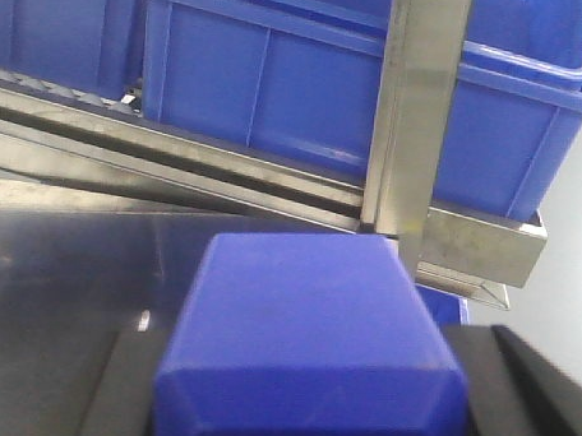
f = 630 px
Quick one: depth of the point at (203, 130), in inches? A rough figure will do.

It's 26 in away.

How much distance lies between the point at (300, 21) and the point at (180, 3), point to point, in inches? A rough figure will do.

Straight line: 5 in.

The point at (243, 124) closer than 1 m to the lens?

Yes.

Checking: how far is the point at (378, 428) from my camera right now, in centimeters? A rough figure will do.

Close to 8 cm.

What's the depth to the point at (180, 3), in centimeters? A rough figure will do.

Looks like 60 cm.

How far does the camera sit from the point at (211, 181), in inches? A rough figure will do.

About 25 in from the camera.

